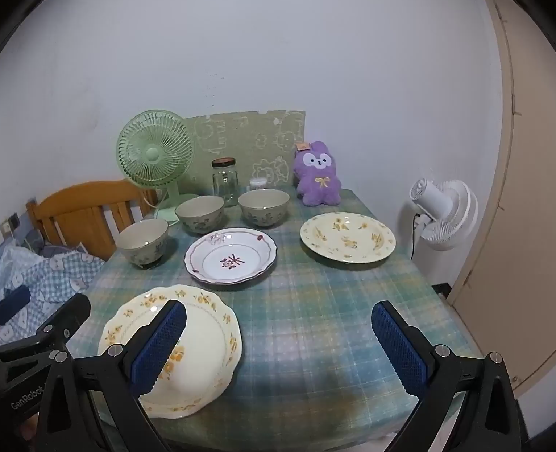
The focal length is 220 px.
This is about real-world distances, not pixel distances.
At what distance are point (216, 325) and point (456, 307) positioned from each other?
147.0 centimetres

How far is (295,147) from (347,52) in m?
0.401

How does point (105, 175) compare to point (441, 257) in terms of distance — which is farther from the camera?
point (441, 257)

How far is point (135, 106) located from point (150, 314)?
2.321ft

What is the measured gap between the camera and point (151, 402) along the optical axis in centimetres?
16.3

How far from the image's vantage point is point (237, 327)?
0.255 m

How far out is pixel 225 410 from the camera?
183mm

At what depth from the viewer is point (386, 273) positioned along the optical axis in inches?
15.12

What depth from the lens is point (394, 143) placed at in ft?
2.349

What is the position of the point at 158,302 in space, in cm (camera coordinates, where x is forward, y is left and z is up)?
(30.2, 18.9, -11.9)

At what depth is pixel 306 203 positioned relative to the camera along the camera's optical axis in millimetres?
652

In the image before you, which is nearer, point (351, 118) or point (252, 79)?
point (252, 79)

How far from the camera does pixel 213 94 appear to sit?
61.3 centimetres

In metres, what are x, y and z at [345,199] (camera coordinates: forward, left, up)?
(0.699, -0.218, 0.086)

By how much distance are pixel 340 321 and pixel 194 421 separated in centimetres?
24.2

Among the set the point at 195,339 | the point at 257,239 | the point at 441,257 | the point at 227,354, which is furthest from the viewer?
the point at 441,257

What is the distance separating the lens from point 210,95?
0.613 m

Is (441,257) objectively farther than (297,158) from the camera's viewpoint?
Yes

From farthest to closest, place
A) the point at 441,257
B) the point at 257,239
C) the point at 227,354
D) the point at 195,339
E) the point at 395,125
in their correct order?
the point at 441,257
the point at 395,125
the point at 257,239
the point at 195,339
the point at 227,354

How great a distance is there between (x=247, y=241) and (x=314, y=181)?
0.291 metres

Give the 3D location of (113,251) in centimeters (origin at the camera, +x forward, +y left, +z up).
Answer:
(83.3, 77.0, -10.9)

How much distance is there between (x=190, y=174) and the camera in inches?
29.08

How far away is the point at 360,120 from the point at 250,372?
77.4 cm
